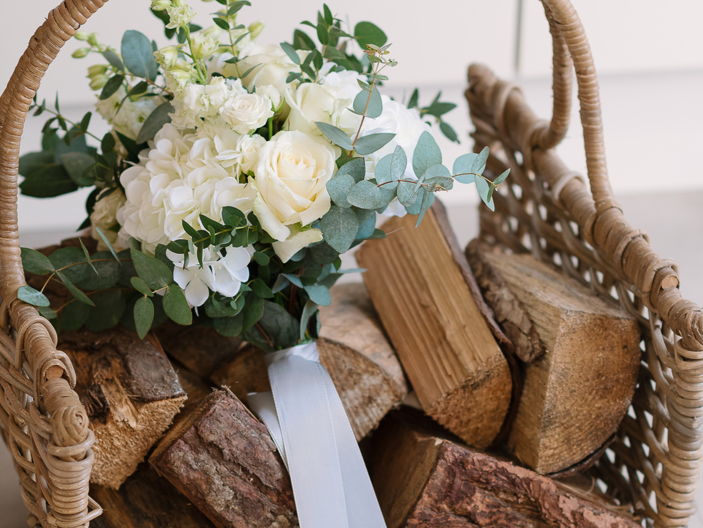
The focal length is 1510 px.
<question>dist the bridal bouquet at (233, 173) to the firewood log at (495, 526) (millimetres)? Just the number.</question>
<answer>311</answer>
<question>Depth of the firewood log at (495, 526) from the viewer (millimetres)? Just the number.</question>
<answer>1091</answer>
